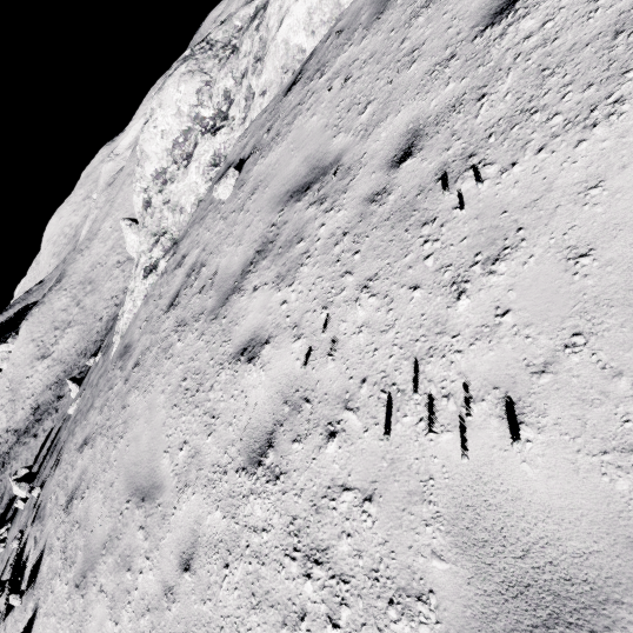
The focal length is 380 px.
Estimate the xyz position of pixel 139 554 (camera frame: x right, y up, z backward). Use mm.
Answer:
(-1990, -2687, -4232)

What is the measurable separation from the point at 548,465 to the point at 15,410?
243 ft

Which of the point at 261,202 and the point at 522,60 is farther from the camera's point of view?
the point at 261,202

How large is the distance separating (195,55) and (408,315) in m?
10.0

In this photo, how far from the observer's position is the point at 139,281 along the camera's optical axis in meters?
9.40

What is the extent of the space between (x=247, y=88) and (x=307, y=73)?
2631mm

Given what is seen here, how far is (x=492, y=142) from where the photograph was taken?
8.30 feet

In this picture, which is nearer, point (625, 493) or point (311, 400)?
point (625, 493)

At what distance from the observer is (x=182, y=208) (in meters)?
8.85

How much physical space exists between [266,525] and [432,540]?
1.45 metres

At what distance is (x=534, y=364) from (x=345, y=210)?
223 cm

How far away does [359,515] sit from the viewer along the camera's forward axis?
92.2 inches

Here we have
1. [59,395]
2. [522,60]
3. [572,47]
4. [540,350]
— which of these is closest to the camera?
[540,350]

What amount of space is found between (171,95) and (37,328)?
73802mm

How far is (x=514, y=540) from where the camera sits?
1.71m

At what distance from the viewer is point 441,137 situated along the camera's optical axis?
292 centimetres

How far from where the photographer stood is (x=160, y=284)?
25.9 ft

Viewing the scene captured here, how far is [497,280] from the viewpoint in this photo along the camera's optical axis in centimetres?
214

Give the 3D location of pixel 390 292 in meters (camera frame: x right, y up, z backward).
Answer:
(0.53, 0.17, -2.71)

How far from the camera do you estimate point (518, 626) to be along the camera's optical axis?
1602 mm

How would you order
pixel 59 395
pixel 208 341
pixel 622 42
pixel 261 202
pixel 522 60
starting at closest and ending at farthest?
pixel 622 42, pixel 522 60, pixel 208 341, pixel 261 202, pixel 59 395

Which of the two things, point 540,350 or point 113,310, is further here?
point 113,310

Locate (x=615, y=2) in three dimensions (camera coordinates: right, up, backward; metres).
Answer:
(1.78, 1.86, -2.23)
